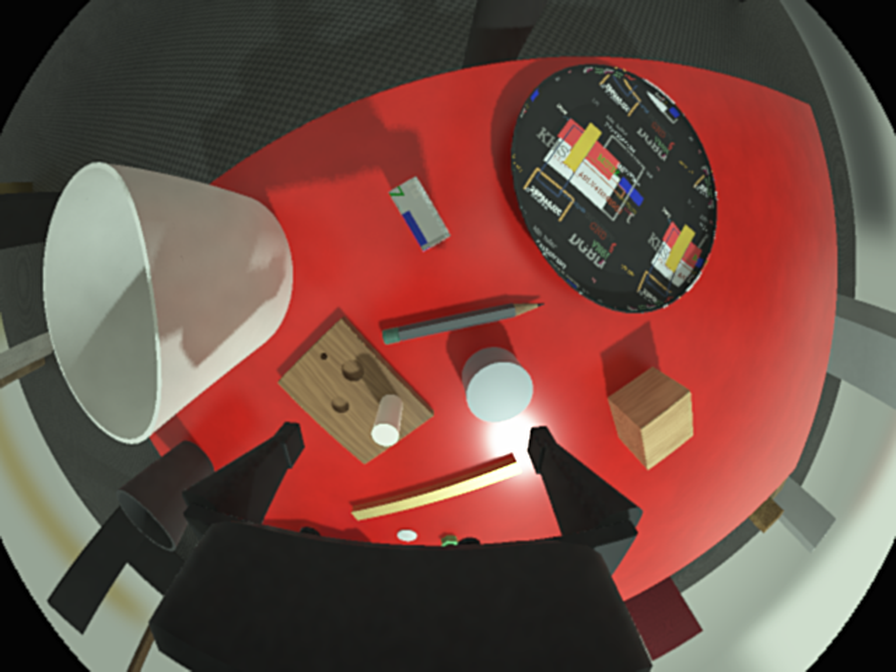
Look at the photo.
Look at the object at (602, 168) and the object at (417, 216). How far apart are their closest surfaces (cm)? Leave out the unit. 5
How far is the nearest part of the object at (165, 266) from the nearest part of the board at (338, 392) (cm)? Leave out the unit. 3
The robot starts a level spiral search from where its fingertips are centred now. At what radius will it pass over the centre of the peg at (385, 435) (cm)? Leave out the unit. 4
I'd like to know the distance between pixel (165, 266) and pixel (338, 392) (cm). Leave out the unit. 15
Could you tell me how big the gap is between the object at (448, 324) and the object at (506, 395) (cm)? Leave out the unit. 2
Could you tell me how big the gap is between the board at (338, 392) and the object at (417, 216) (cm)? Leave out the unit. 7
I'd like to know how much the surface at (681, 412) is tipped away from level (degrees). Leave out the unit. 0
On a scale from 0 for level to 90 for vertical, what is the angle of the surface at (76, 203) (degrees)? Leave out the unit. 90
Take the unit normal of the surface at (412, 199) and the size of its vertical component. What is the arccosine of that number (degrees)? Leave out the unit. 0
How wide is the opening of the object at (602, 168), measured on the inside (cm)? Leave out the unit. 19
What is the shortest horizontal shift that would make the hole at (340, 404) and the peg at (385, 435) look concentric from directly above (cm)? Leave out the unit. 4
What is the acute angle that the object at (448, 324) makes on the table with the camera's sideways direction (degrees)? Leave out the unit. 11
